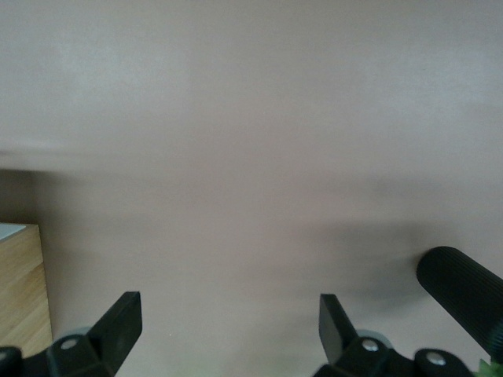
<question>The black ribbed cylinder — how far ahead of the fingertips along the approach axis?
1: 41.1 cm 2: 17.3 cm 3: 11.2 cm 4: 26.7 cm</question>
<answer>4</answer>
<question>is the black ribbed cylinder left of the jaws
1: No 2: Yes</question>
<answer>1</answer>
